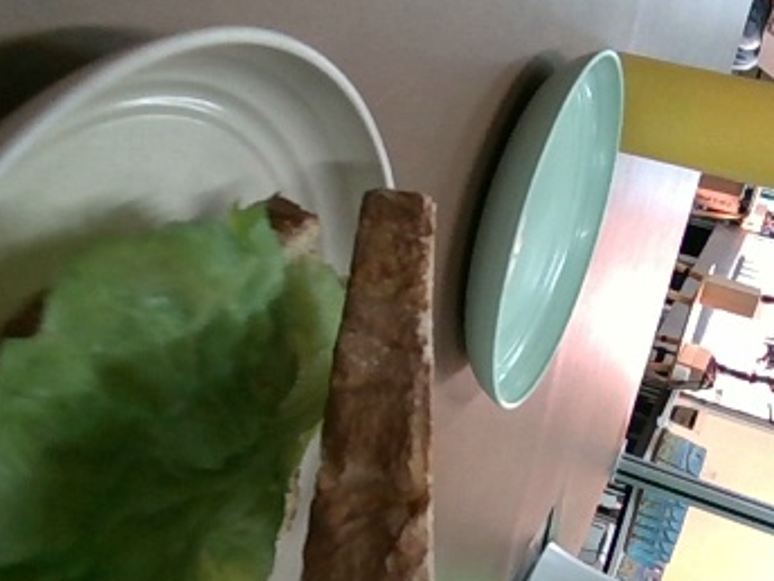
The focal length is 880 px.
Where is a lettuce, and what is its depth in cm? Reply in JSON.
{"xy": [120, 469], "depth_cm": 17.2}
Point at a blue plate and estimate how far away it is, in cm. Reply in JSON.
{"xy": [520, 325], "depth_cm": 54.0}
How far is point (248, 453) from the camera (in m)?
0.195
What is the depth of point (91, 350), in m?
0.165
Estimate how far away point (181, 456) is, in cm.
18.2
